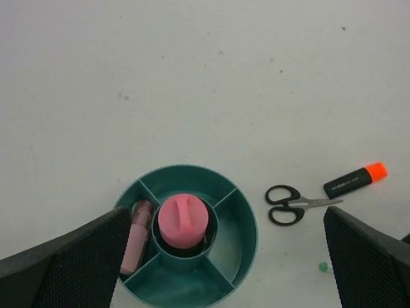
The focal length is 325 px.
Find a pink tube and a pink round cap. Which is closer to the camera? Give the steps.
Pink tube: pixel (136, 238), depth: about 31.7 cm
Pink round cap: pixel (184, 219), depth: about 26.1 cm
Compare the depths: 26.1 < 31.7
Closer: pink round cap
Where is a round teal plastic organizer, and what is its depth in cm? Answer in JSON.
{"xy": [180, 284], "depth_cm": 36.1}
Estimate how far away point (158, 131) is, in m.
0.469
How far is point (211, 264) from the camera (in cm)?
31.6
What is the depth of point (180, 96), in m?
0.501
